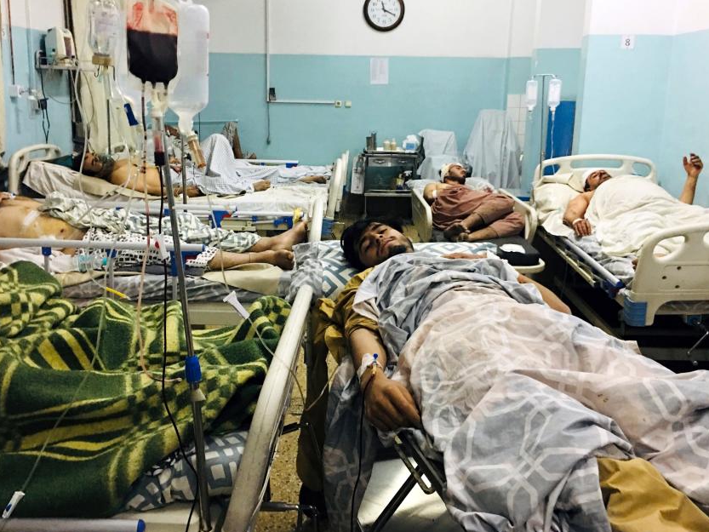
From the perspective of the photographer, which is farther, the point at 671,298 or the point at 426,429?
the point at 671,298

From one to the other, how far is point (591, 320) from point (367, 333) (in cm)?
219

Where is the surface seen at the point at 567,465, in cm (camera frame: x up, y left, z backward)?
(-36, -39, -111)

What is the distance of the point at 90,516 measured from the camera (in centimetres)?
113

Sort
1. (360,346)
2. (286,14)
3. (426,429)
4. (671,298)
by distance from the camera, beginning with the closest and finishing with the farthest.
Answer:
(426,429)
(360,346)
(671,298)
(286,14)

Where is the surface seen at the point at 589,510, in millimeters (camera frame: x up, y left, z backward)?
(-424, -408, -1061)

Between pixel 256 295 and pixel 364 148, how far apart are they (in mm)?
4214

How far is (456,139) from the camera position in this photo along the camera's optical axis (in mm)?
6643

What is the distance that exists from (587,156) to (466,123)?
2.37 meters

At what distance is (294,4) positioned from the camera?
6.36 m

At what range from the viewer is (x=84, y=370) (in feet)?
4.55

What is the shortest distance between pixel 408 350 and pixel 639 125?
146 inches

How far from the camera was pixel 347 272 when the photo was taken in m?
2.38

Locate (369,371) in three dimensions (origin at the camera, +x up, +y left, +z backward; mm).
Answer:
(-280, -41, -1630)

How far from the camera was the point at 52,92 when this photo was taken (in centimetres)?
455

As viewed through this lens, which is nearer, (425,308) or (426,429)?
(426,429)

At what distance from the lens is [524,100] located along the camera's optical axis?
5795 mm

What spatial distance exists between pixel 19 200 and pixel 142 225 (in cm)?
65

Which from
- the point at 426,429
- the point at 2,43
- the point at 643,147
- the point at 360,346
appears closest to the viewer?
the point at 426,429

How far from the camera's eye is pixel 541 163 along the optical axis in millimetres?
4489

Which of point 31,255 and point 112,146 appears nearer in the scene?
point 31,255

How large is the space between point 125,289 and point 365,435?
51.8 inches

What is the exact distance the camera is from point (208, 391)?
1.34m
